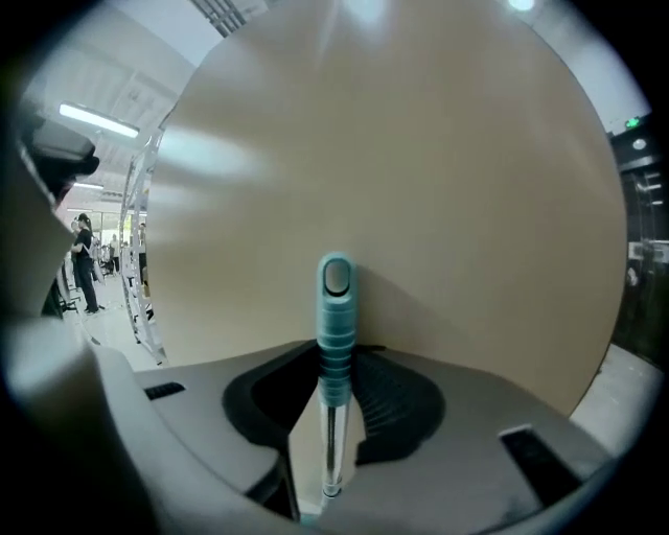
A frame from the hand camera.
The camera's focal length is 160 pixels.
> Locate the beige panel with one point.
418,157
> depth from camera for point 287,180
I'd estimate 102 mm.
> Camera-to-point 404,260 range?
93 mm, roughly.
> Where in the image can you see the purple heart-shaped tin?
I don't see any purple heart-shaped tin in this image.
